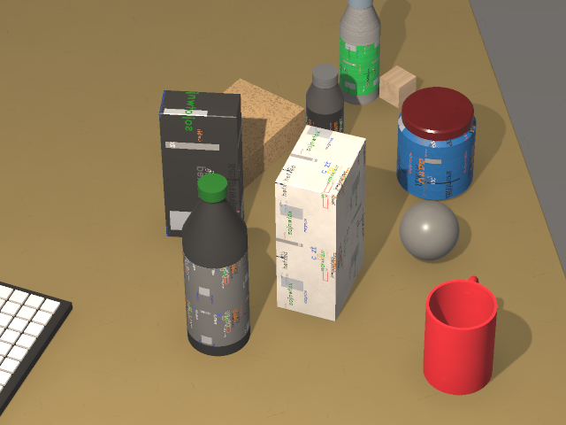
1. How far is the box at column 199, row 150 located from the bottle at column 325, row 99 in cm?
20 centimeters
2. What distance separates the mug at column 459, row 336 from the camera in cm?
223 centimeters
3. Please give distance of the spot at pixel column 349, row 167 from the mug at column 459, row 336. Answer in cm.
21 centimeters
